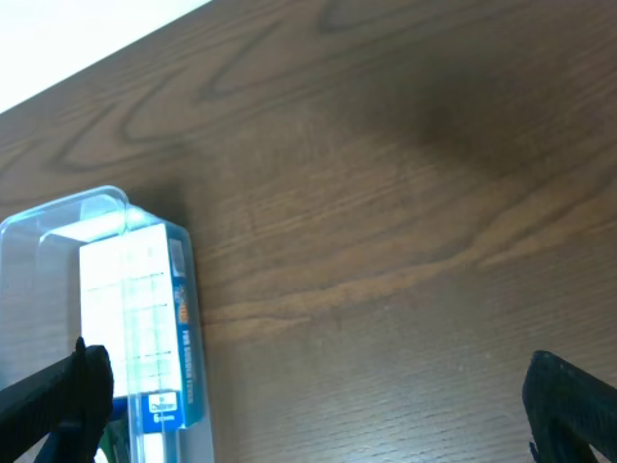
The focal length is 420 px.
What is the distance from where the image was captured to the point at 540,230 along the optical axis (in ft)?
0.98

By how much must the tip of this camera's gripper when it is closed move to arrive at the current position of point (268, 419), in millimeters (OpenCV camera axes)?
(-35, 119, 245)

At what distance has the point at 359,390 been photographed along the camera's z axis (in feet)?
1.05

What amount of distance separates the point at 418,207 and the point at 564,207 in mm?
104

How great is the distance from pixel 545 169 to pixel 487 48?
112 mm

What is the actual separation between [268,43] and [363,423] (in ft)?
1.16

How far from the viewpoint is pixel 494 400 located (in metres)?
0.29

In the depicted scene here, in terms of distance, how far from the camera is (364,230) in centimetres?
34.1

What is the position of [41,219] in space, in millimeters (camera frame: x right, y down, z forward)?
(-217, -10, 342)

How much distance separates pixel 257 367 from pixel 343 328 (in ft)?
0.27

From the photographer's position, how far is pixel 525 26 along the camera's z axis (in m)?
0.33

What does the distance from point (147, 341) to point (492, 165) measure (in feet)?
1.02

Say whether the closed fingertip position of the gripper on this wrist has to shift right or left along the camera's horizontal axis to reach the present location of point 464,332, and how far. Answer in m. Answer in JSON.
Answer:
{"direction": "right", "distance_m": 0.113}

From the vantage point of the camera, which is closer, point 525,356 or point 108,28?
point 525,356

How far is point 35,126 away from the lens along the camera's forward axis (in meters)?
0.49

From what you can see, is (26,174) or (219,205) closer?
(219,205)

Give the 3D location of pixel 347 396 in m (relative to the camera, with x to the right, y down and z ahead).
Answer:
(0.031, 0.128, 0.322)

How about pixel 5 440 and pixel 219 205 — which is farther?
pixel 219 205

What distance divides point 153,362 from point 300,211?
17.4 centimetres

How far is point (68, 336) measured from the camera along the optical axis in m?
0.37

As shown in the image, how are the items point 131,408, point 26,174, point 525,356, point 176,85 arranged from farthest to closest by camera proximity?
point 26,174 → point 176,85 → point 131,408 → point 525,356

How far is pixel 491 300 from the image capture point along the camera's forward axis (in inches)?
11.83

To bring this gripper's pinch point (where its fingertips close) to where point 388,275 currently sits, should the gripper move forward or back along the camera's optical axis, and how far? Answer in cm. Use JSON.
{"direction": "forward", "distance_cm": 23.4}

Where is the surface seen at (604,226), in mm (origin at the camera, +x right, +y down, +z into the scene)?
(207, -3, 285)

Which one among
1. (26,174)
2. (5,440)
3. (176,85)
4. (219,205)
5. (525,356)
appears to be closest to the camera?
(5,440)

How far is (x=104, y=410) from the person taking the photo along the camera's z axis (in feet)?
0.30

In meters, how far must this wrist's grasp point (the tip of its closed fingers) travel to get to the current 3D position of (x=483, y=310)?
0.24
